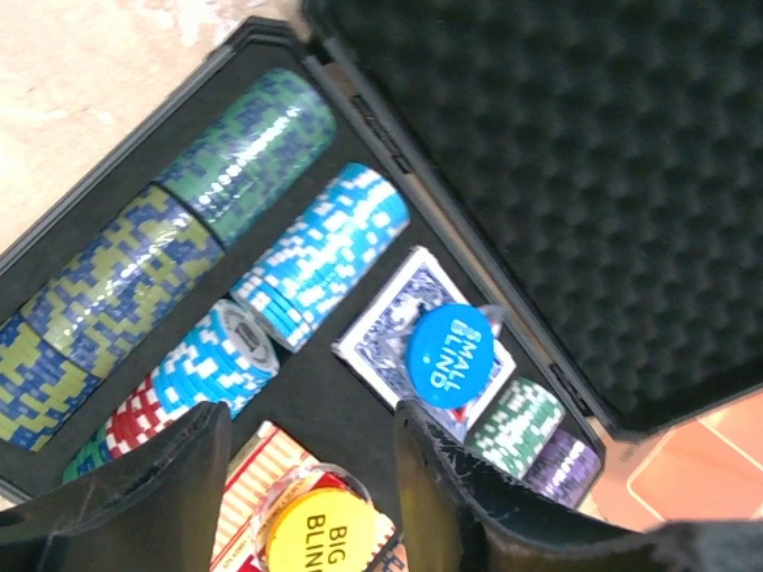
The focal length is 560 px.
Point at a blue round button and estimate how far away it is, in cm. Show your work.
Location: (448, 362)
Edges: (450, 304), (450, 408)
Apparent size = 408 - 304 = 104 px
Real size: about 4.8 cm
Distance = focal length * real size / apparent size = 560 * 4.8 / 104 = 25.8 cm
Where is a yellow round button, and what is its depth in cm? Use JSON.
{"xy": [322, 532], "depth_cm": 24.0}
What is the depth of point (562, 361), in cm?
32.0
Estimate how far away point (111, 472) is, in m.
0.093
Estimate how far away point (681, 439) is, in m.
0.441
